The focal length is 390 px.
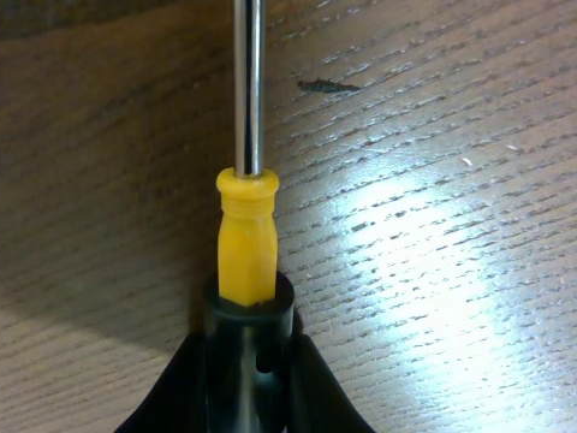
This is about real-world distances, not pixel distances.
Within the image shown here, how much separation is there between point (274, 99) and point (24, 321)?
0.08 m

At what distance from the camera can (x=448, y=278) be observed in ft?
0.30

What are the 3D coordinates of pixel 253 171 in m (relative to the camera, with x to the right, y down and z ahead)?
(-0.006, -0.008, 0.066)

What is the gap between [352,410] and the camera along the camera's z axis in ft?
0.20

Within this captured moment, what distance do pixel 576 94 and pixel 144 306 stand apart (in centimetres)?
9.6

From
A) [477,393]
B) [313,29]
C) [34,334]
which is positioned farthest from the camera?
[477,393]

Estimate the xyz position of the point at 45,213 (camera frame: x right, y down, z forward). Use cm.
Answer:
(-4.9, -0.1, 7.4)

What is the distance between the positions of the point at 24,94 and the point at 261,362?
0.209 feet

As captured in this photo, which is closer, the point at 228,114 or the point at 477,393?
the point at 228,114

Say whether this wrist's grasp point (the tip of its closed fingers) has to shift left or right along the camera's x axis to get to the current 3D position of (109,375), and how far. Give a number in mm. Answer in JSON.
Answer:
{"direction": "left", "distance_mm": 37}

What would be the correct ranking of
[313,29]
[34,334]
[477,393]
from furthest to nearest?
[477,393] > [34,334] > [313,29]

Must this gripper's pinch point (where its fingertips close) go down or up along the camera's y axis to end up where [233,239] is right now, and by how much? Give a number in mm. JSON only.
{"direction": "up", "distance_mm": 30}

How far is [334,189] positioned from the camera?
0.261 feet

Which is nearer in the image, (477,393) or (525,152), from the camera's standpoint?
(525,152)

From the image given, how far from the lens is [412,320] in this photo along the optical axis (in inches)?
3.87

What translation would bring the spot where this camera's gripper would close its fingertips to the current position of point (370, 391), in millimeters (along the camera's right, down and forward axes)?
(32, 15, 15)

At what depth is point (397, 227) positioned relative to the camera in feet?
0.28

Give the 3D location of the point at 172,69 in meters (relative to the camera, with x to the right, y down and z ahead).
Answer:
(-0.020, -0.025, 0.064)

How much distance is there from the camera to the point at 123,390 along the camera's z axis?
10.0 centimetres

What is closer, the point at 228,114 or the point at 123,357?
the point at 228,114

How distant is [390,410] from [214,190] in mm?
85

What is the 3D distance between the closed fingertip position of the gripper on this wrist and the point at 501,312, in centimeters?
6.3

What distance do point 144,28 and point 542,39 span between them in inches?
2.63

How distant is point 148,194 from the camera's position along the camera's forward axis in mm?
74

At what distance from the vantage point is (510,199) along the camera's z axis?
0.08 metres

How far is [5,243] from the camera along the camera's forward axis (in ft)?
0.25

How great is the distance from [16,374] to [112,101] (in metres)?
0.08
